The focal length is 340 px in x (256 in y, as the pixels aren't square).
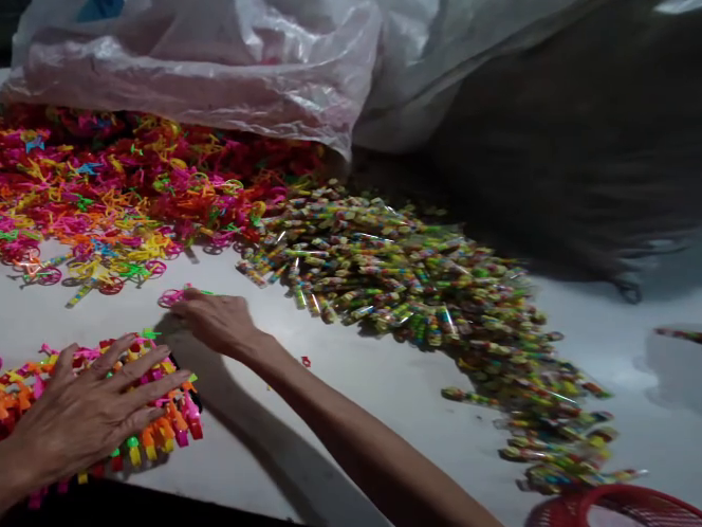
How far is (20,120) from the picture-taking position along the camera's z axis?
457mm

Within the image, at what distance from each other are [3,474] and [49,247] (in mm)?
393

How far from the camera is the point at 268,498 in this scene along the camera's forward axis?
1.008ft

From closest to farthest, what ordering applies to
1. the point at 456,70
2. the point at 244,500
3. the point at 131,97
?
the point at 244,500 < the point at 131,97 < the point at 456,70

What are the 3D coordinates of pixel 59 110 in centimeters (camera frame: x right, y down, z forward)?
(-45.1, -36.9, 46.6)

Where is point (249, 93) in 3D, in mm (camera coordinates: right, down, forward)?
(-121, -298, 477)

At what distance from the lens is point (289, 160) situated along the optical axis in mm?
601

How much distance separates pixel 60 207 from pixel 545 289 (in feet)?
2.448

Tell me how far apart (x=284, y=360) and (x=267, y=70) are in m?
0.478

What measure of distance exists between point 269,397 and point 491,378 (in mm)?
263

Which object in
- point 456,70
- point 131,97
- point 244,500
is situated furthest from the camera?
point 456,70

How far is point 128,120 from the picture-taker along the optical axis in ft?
1.702

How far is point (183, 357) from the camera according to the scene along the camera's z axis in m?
0.356

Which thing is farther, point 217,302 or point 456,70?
point 456,70

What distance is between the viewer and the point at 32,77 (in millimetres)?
424

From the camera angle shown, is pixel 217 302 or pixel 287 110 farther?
pixel 287 110

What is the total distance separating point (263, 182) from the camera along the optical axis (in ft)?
1.860

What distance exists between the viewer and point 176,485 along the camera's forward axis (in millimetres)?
267

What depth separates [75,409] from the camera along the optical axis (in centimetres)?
17.5

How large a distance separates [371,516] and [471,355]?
269 mm

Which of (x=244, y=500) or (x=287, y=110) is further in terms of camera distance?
(x=287, y=110)

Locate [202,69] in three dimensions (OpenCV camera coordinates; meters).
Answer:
(-0.178, -0.346, 0.455)

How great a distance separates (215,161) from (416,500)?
57.1cm
